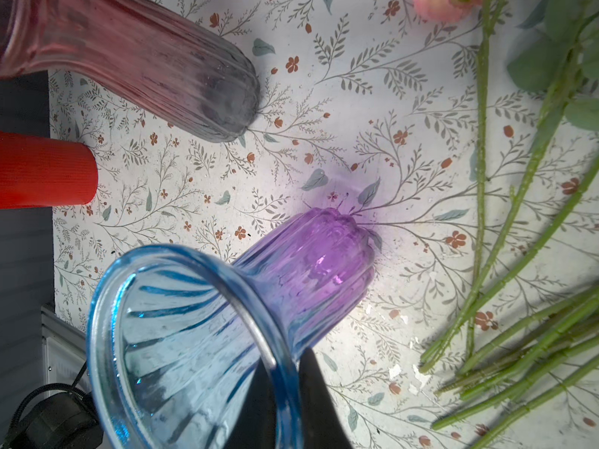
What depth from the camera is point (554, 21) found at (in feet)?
0.595

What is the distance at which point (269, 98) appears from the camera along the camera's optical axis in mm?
297

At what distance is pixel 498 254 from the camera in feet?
0.775

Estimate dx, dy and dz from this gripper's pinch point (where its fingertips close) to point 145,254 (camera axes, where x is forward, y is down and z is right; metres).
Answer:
(-0.003, -0.038, -0.052)

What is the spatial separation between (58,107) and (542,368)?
76.5cm

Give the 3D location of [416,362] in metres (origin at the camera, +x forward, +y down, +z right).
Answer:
(0.273, 0.136, 0.122)

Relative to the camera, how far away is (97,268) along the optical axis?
457mm

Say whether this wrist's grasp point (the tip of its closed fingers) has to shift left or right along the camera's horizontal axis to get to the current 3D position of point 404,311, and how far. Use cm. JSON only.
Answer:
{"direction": "right", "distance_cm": 11.4}

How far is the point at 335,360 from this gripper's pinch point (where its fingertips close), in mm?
240

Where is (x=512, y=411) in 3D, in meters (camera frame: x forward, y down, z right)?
(0.247, 0.163, 0.198)

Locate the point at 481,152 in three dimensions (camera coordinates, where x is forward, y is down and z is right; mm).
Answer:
(221, -58, 156)

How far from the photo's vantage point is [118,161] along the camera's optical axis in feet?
1.325

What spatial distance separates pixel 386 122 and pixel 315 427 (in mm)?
254

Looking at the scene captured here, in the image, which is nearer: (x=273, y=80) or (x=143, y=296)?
(x=143, y=296)

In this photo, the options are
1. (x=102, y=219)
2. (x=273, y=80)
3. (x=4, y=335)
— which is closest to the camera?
(x=273, y=80)

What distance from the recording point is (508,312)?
0.239 meters

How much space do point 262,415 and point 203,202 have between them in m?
0.323

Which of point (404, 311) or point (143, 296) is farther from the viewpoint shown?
point (404, 311)

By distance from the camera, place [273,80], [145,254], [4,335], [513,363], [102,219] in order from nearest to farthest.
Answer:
[145,254]
[513,363]
[273,80]
[102,219]
[4,335]

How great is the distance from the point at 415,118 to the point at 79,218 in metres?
0.580

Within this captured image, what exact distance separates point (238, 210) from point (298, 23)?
21.6cm

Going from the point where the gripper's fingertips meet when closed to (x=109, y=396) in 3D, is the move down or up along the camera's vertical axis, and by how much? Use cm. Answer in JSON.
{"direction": "down", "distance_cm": 2.2}

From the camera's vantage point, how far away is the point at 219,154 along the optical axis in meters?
0.332

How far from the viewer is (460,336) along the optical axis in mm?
255

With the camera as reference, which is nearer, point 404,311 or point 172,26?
point 172,26

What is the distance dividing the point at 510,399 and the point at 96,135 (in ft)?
2.110

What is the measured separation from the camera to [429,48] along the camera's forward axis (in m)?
0.235
